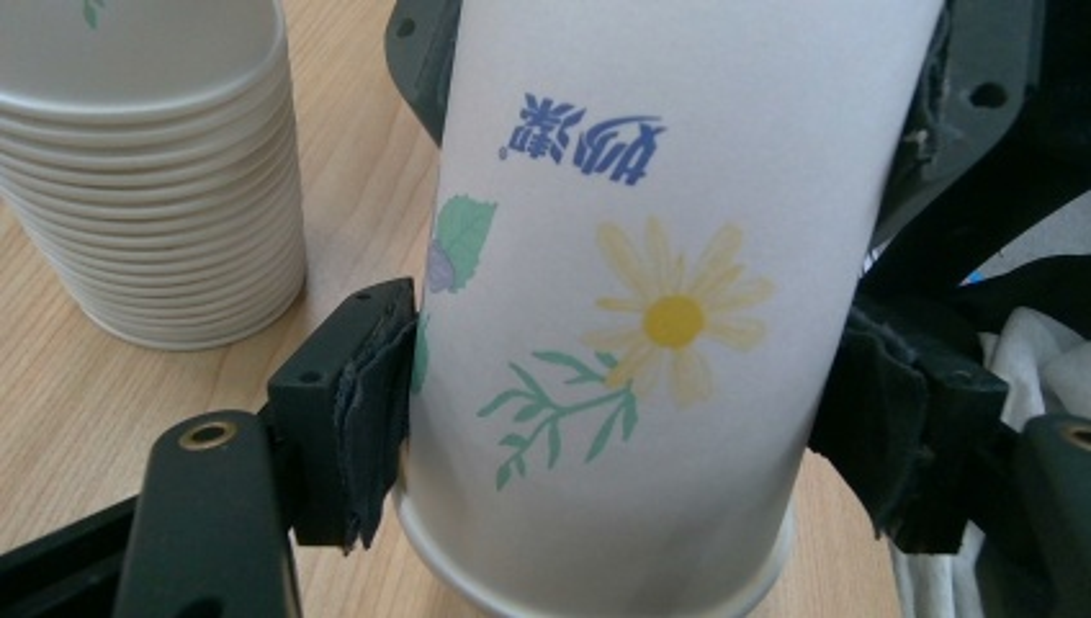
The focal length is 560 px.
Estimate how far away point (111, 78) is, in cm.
10.5
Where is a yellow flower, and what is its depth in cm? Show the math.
Position in the image: (683, 305)
Edge pixels: (601, 300), (762, 323)
Apparent size = sqrt((762 - 601)^2 + (323 - 300)^2) = 163 px
Real size: about 1.9 cm
Depth = focal length * real size / apparent size = 560 * 1.9 / 163 = 6.5 cm
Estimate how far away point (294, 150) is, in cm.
16.1
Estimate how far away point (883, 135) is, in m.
0.062
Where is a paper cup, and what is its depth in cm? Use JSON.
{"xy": [667, 153], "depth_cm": 6.0}
